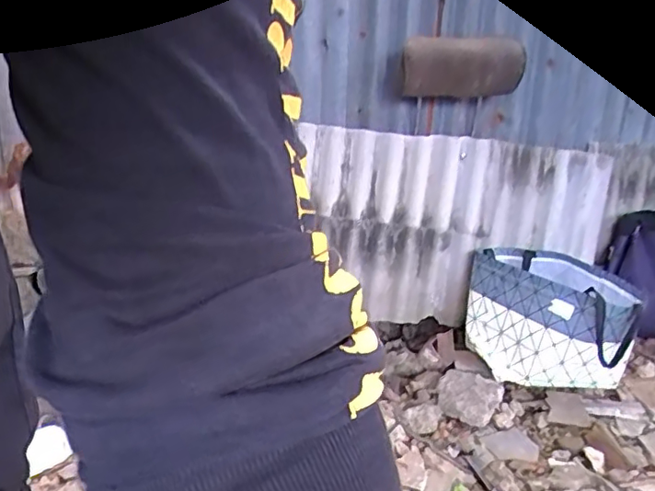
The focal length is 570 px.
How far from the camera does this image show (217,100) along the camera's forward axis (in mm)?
158

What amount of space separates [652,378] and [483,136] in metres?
0.672

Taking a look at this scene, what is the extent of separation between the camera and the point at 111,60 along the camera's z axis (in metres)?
0.155

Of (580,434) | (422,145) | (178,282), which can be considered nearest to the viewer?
(178,282)

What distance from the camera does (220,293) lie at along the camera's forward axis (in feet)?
0.491

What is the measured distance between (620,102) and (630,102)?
2.0 centimetres

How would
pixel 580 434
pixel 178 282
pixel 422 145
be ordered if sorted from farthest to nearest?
pixel 422 145 > pixel 580 434 > pixel 178 282

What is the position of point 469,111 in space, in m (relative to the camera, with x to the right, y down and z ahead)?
(0.316, -0.298, 1.272)

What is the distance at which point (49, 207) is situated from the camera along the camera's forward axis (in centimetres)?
15.7

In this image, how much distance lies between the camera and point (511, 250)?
140.0 centimetres

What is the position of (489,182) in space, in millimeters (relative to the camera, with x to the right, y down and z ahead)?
(390, -151, 1375)

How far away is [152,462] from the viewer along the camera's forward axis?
15.1 centimetres

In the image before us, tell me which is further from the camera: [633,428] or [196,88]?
[633,428]

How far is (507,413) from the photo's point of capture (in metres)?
1.237

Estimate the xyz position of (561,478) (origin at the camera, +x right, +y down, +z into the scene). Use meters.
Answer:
(0.432, 0.431, 1.057)

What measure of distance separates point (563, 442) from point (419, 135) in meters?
0.722

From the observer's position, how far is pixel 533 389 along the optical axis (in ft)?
4.259

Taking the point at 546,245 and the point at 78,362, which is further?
the point at 546,245

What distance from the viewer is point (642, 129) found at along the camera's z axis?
1169 mm

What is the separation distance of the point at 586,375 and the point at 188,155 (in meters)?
1.237

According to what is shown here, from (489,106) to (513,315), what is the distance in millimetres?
464

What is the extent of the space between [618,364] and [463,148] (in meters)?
0.568
